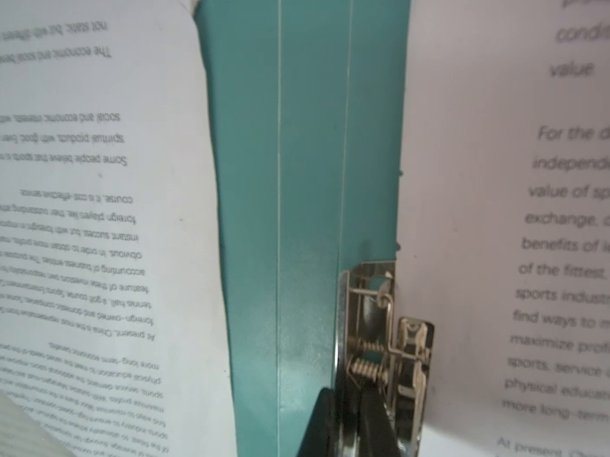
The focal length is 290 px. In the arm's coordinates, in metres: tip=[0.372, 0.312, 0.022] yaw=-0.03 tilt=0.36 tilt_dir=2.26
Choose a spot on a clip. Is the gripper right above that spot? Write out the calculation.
Clip: pixel (387, 342)
Spot straight below the gripper: (341, 390)
Offset right in the image ≈ 0.015 m
Offset up in the image ≈ 0.022 m
Image right, in the arm's axes = (cos(yaw), sin(yaw)) = (cos(-0.03), sin(-0.03)) = (1.000, -0.030)
Image up, in the arm's axes = (-sin(yaw), cos(yaw)) = (0.030, 1.000)
Move = offset right × image right + offset up × image up = 0.015 × (1.000, -0.030) + 0.022 × (0.030, 1.000) = (0.016, 0.022) m
Target = tip + move = (0.372, 0.312) + (0.016, 0.022) = (0.388, 0.334) m
Distance to move = √(0.016² + 0.022²) = 0.027 m
Lined up (within 0.02 m)? 0.027 ≥ 0.02, so no
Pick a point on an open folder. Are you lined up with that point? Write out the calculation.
Open folder: pixel (305, 163)
Spot straight below the gripper: (341, 390)
Offset right in the image ≈ -0.010 m
Offset up in the image ≈ 0.072 m
Image right, in the arm's axes = (cos(yaw), sin(yaw)) = (cos(-0.03), sin(-0.03)) = (1.000, -0.030)
Image up, in the arm's axes = (-sin(yaw), cos(yaw)) = (0.030, 1.000)
Move = offset right × image right + offset up × image up = -0.010 × (1.000, -0.030) + 0.072 × (0.030, 1.000) = (-0.008, 0.072) m
Target = tip + move = (0.372, 0.312) + (-0.008, 0.072) = (0.364, 0.384) m
Distance to move = √((-0.008)² + 0.072²) = 0.072 m
Lined up (within 0.02 m)? 0.072 ≥ 0.02, so no
